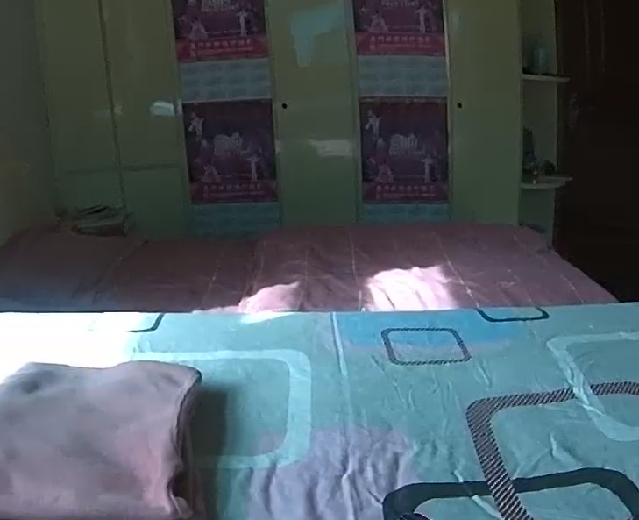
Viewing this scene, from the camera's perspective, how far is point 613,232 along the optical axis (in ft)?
11.564

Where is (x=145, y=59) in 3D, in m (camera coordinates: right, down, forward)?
(-0.723, -0.902, 2.731)

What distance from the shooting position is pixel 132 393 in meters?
0.643

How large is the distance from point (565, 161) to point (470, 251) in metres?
1.664

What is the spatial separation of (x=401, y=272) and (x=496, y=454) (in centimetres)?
128.1

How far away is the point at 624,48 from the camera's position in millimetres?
3241

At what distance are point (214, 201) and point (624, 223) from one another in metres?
2.322

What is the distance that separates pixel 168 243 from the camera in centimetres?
241.1

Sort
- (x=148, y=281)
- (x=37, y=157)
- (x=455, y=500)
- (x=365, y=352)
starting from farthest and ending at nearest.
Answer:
1. (x=37, y=157)
2. (x=148, y=281)
3. (x=365, y=352)
4. (x=455, y=500)

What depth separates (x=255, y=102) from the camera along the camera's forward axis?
9.220 feet

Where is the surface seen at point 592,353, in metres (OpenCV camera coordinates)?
(0.368, 0.110, 0.815)

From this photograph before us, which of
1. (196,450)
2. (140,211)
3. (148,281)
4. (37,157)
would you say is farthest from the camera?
(140,211)

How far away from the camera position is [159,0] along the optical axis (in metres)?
2.653

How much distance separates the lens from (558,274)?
1812 mm

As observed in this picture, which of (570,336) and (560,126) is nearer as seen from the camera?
(570,336)

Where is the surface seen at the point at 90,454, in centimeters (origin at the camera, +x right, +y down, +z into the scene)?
(-20.1, 17.2, 53.7)

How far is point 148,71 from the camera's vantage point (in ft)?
9.008

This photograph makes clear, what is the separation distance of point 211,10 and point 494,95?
1288 mm

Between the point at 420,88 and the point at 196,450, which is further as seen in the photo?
the point at 420,88

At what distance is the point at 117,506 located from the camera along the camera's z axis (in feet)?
1.598

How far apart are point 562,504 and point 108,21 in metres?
2.726

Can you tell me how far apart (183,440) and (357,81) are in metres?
2.438
